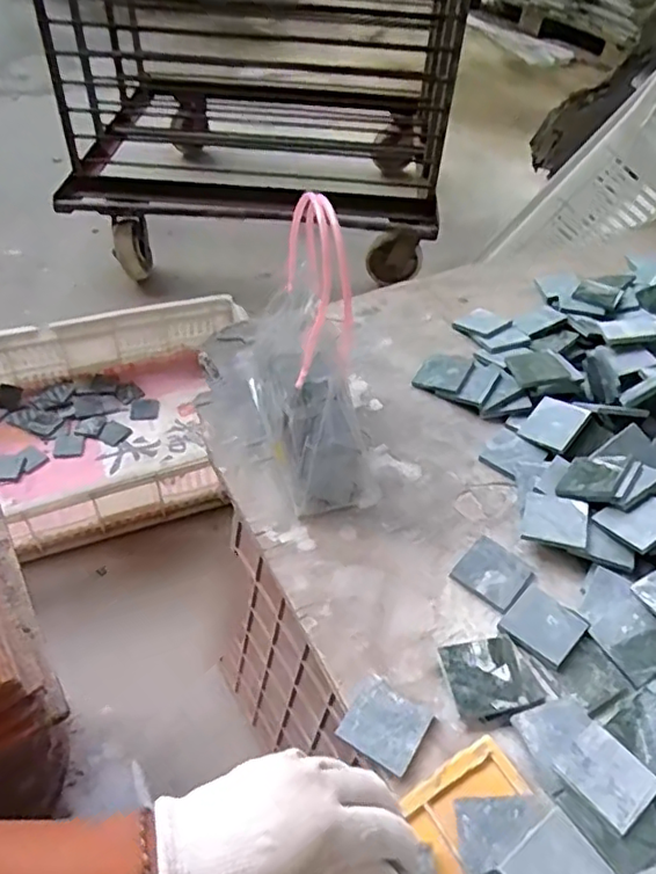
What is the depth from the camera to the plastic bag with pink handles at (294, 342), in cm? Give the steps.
Edge pixels: (306, 192), (337, 510)
Physical size across the view ≈ 26.4 cm
Size in the image = √((337 - 306)² + (510 - 192)²) = 320 px
Focal length ≈ 650 px
Distance = focal length · physical size / size in the image = 650 · 26.4 / 320 = 53.6 cm
